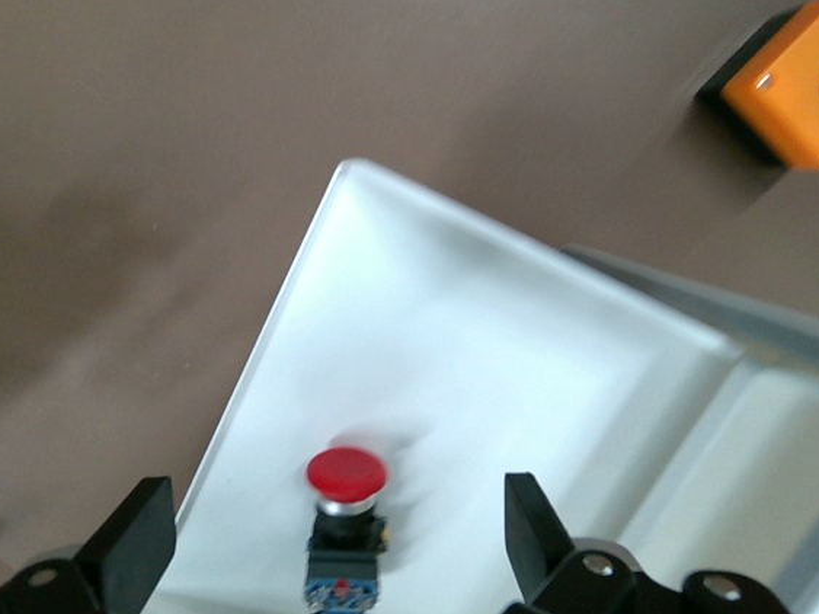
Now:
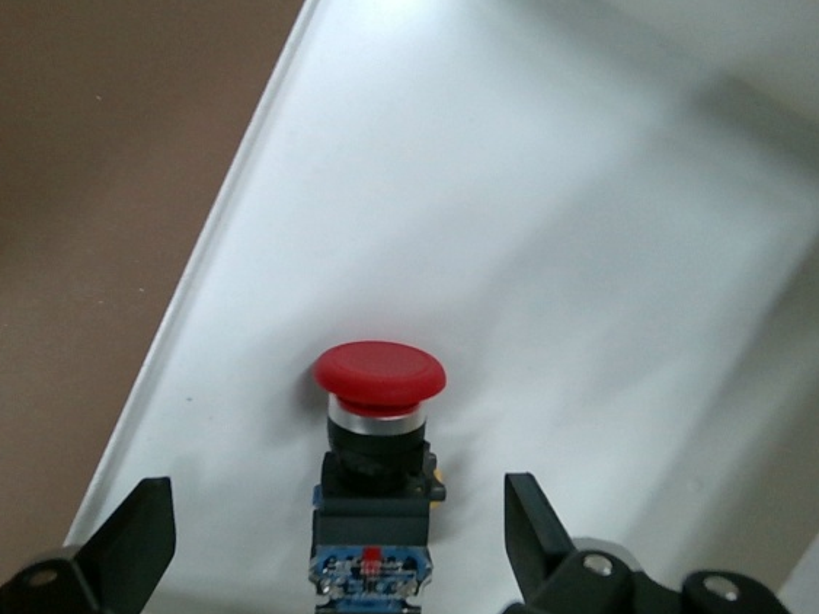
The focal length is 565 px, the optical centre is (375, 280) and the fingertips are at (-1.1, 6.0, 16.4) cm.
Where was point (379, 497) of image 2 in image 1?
[346, 550]
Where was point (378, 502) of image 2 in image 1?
[345, 553]
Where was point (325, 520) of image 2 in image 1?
[313, 562]
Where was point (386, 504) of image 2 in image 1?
[350, 554]
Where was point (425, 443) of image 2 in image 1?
[373, 517]
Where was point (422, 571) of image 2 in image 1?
[373, 594]
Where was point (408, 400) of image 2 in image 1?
[363, 492]
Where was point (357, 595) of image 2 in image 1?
[333, 608]
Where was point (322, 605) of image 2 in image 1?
out of view
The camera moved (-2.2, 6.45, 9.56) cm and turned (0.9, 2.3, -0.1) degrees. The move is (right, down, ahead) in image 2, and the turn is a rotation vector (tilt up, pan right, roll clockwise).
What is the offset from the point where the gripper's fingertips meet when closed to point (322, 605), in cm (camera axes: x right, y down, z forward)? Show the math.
In image 1: out of view, so can't triangulate
Depth ~ 18.4 cm
Right of the camera = (x - centre x) * depth / focal length = (322 - 375) * 18.4 / 565 = -1.7 cm
Down from the camera = (y - centre y) * depth / focal length = (605 - 280) * 18.4 / 565 = 10.6 cm
From the fingertips = (right, down, depth) - fingertips = (-1.7, 10.6, 18.4) - (-1.1, 6.0, 16.4) = (-0.6, 4.6, 2.0) cm
Between the fingers? no
